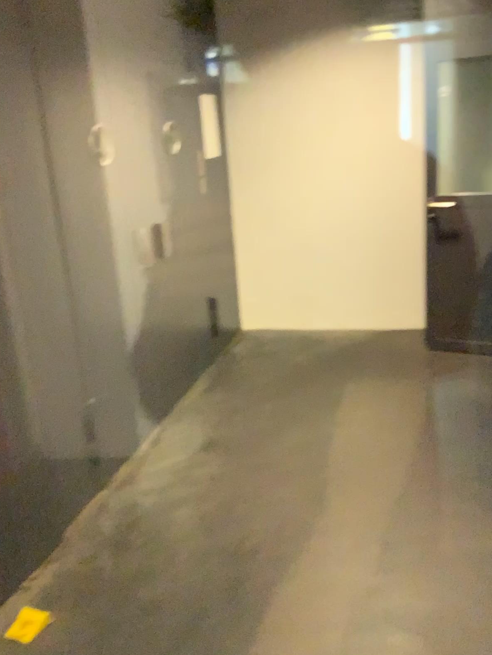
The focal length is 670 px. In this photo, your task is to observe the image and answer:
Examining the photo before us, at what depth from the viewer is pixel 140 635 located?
2258mm

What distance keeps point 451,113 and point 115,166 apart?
232 centimetres

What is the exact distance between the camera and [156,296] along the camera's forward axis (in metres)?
3.90

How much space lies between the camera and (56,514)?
285cm

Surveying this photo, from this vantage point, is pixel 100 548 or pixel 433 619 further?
pixel 100 548

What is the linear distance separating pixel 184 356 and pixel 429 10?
2562mm

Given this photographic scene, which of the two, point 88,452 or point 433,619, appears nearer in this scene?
point 433,619

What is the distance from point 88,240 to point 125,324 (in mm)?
522

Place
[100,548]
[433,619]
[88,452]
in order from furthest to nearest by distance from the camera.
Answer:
[88,452] > [100,548] > [433,619]

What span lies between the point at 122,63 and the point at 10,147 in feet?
3.84

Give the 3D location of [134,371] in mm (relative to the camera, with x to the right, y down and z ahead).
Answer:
(-591, 232, 3564)

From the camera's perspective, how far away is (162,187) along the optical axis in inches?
162

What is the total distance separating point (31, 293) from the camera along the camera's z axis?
268cm

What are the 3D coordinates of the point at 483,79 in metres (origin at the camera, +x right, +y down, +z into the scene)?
(1.53, -1.60, 4.24)

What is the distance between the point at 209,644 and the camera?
7.14ft

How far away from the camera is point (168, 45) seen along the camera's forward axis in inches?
162

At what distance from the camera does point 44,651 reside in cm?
222

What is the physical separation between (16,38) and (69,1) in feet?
1.59

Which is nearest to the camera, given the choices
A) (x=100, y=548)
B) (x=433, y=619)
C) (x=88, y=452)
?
(x=433, y=619)

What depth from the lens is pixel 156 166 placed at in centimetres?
395

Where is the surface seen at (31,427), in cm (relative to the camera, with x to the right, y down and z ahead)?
(-86, 40, 270)

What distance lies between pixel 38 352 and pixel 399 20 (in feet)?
10.7
